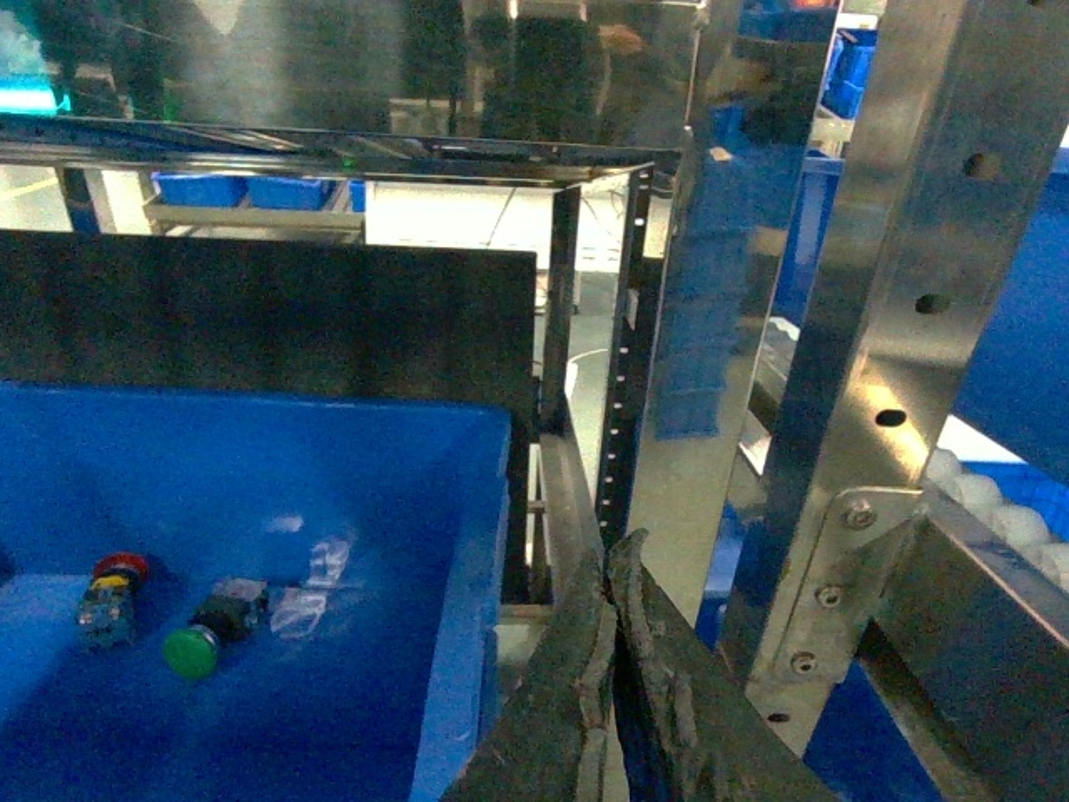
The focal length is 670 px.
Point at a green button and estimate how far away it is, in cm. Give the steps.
Pixel: (191, 652)
Edges: (164, 654), (217, 654)
Apparent span = 217 - 164 = 53 px
Physical span ≈ 3.6 cm
Distance = focal length × physical span / apparent span = 670 × 3.6 / 53 = 45.5 cm
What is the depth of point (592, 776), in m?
0.066
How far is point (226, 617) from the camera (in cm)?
47.6
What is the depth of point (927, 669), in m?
0.275
